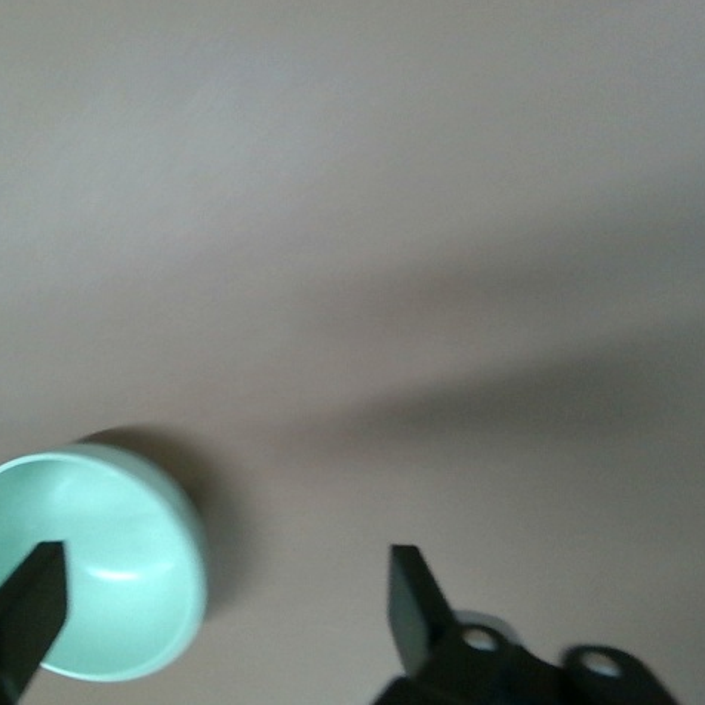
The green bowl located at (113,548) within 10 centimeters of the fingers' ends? nope
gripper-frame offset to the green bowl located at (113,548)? 7.8 centimeters to the left, then 7.1 centimeters down, then 15.5 centimeters forward
